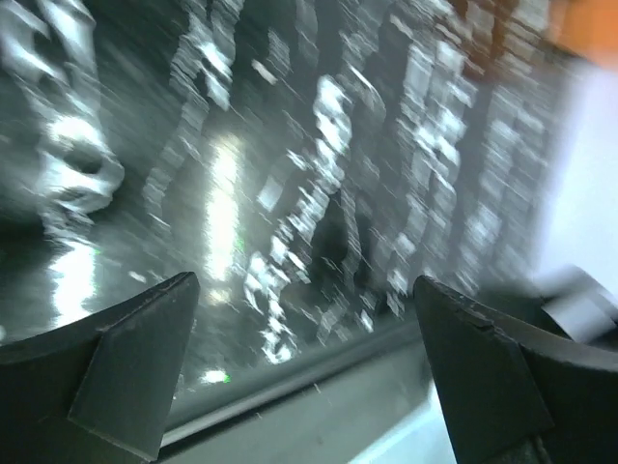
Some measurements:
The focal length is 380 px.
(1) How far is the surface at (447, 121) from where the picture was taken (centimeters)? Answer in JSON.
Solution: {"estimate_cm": 36.7}
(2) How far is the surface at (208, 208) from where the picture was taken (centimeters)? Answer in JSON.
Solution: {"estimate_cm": 21.3}
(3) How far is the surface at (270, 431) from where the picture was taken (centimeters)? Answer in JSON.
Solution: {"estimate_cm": 29.6}
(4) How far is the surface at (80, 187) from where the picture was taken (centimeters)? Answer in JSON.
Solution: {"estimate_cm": 16.7}
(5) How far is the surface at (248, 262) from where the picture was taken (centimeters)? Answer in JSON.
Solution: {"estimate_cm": 24.2}
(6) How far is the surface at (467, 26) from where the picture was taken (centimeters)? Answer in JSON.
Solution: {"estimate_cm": 35.1}
